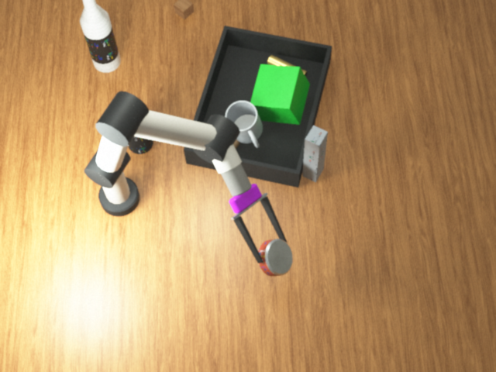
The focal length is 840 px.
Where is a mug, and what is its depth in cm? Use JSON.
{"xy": [246, 121], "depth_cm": 218.9}
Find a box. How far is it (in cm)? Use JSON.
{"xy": [315, 153], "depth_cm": 202.6}
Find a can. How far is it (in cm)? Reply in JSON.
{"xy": [275, 257], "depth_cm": 191.7}
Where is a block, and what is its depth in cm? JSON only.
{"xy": [184, 8], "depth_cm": 236.7}
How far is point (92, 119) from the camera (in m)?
2.256
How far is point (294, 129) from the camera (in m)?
2.222
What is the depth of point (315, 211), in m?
2.116
